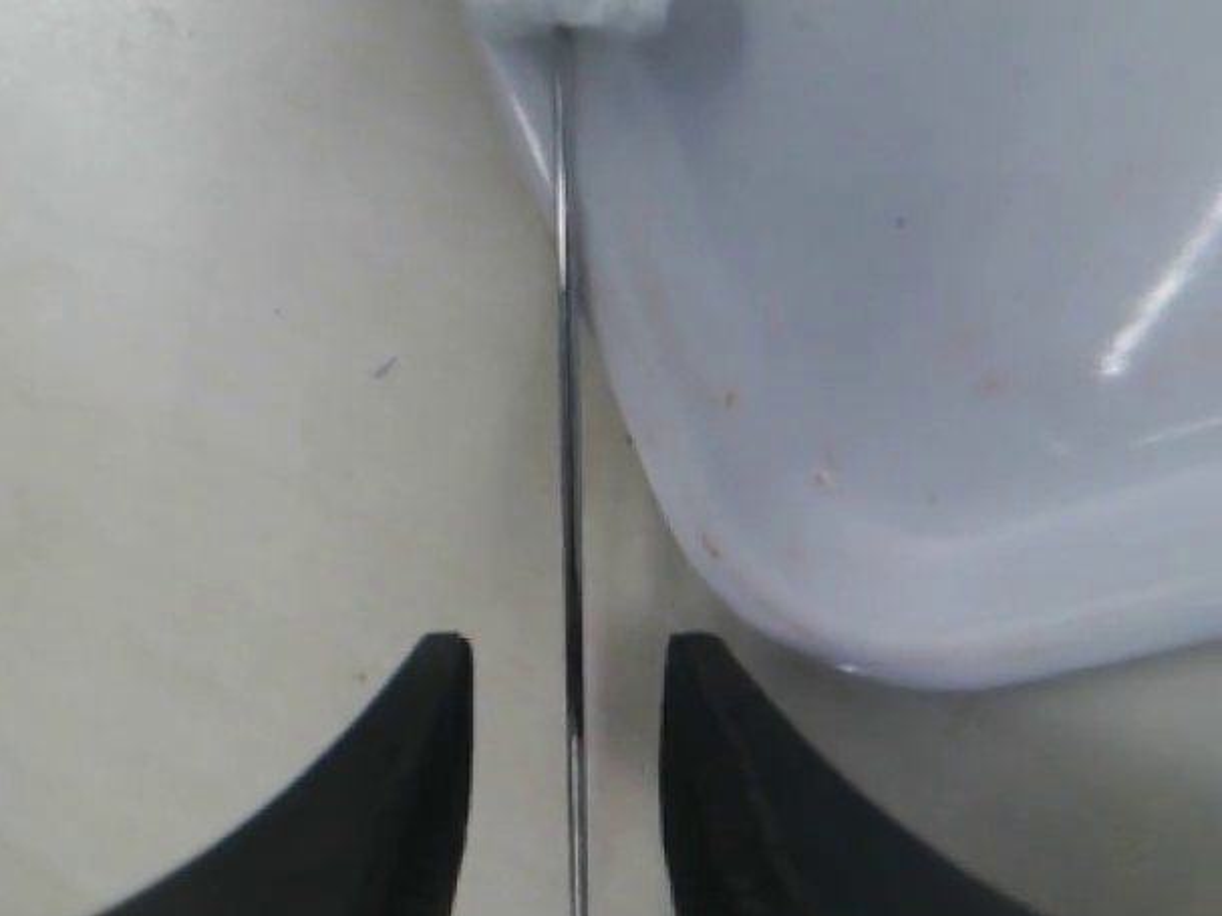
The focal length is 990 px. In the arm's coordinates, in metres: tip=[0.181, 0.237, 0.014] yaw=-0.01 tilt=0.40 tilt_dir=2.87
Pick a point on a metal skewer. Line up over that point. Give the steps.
Metal skewer: at (568, 403)
Going straight down, the gripper lands at: (624, 635)
Error right in the image ≈ -0.010 m
Error up in the image ≈ 0.033 m
Image right, in the arm's axes = (cos(yaw), sin(yaw)) = (cos(-0.01), sin(-0.01)) = (1.000, -0.010)
Image up, in the arm's axes = (-sin(yaw), cos(yaw)) = (0.010, 1.000)
Move = error right × image right + error up × image up = -0.010 × (1.000, -0.010) + 0.033 × (0.010, 1.000) = (-0.010, 0.033) m
New position = tip + move = (0.181, 0.237) + (-0.010, 0.033) = (0.171, 0.270) m
Distance to move = √((-0.010)² + 0.033²) = 0.034 m
Lined up to begin with (within 0.02 m)? 0.034 ≥ 0.02, so no
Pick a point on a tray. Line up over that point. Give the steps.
Tray: at (900, 300)
Going straight down, the gripper lands at: (624, 635)
Error right in the image ≈ 0.032 m
Error up in the image ≈ 0.049 m
Image right, in the arm's axes = (cos(yaw), sin(yaw)) = (cos(-0.01), sin(-0.01)) = (1.000, -0.010)
Image up, in the arm's axes = (-sin(yaw), cos(yaw)) = (0.010, 1.000)
Move = error right × image right + error up × image up = 0.032 × (1.000, -0.010) + 0.049 × (0.010, 1.000) = (0.032, 0.049) m
New position = tip + move = (0.181, 0.237) + (0.032, 0.049) = (0.213, 0.286) m
Distance to move = √(0.032² + 0.049²) = 0.059 m
Lined up to begin with (within 0.02 m)? 0.059 ≥ 0.02, so no
